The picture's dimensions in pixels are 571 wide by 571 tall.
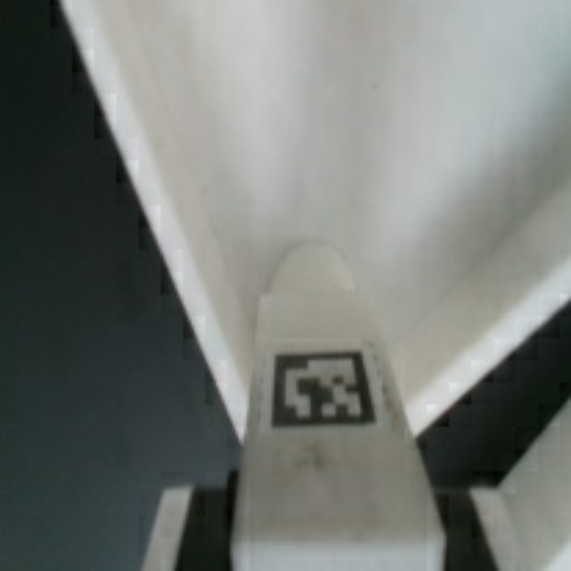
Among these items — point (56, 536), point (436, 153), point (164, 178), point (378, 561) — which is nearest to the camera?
point (378, 561)

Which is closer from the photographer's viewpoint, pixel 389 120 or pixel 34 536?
pixel 389 120

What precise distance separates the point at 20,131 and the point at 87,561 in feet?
0.31

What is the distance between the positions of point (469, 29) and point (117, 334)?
0.13 meters

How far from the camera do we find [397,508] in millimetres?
63

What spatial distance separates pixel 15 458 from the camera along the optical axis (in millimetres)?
169

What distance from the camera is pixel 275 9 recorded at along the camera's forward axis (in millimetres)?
137

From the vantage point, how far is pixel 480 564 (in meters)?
0.07

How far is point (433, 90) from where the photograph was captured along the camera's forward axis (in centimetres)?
14.1

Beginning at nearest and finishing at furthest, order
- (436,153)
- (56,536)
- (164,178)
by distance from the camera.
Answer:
(164,178) < (436,153) < (56,536)

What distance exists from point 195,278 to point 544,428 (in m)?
0.13

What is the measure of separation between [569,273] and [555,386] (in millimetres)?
48

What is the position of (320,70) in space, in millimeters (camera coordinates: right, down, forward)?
(11, -39, 140)

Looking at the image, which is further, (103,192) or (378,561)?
(103,192)

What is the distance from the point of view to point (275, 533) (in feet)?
0.20

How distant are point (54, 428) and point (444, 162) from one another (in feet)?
0.49

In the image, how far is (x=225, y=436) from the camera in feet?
0.55

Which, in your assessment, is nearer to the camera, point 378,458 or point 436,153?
point 378,458

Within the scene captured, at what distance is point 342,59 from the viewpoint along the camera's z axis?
0.14m

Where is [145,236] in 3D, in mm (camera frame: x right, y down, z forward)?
(-48, -9, 152)

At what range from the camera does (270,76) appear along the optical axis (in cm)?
14.1

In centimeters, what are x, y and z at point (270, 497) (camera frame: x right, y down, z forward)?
(-0.2, 1.8, 6.5)

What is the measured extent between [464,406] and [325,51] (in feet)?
0.29
